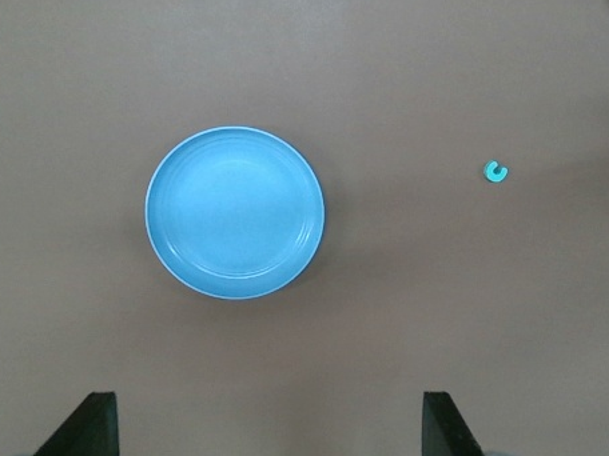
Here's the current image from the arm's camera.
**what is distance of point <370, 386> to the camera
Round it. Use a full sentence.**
The estimated depth of point <370, 386> from the camera is 67 cm.

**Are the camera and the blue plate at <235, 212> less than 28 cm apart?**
no

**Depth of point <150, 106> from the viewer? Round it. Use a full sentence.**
By my estimate, point <150, 106> is 56 cm from the camera.

